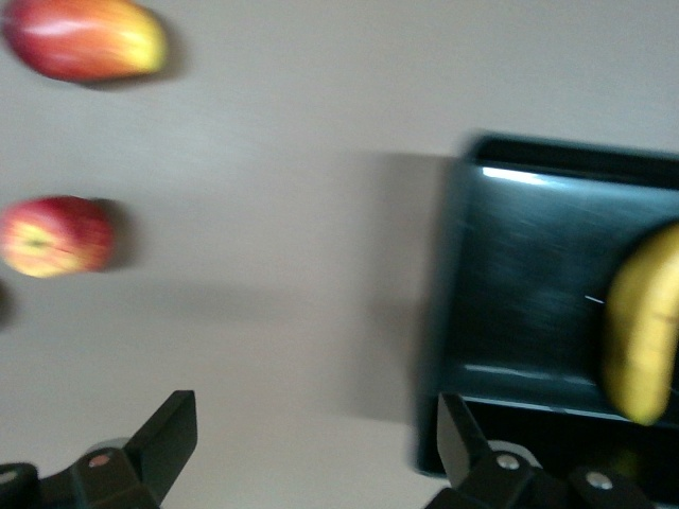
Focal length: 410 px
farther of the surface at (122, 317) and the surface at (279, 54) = surface at (122, 317)
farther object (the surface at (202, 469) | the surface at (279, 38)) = surface at (202, 469)
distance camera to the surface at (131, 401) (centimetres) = 41.4
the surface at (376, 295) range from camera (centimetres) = 37.5
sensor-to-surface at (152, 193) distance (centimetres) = 36.7
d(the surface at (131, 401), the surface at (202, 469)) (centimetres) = 10.2
